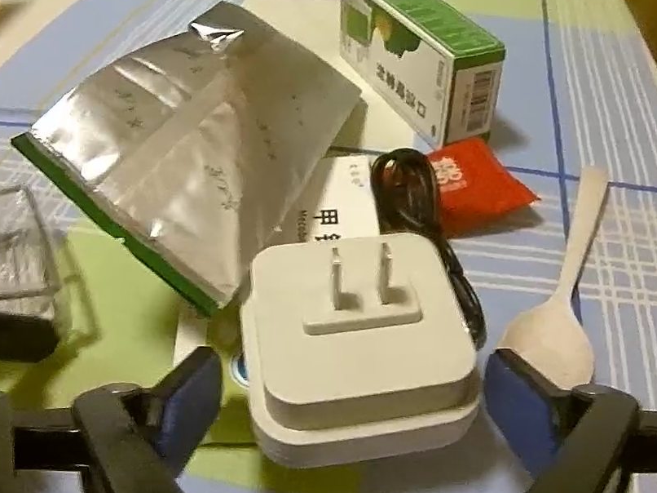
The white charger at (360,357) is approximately 6 centimeters in width.
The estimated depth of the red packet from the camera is 26 centimeters.
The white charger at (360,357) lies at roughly 15 centimeters from the camera.
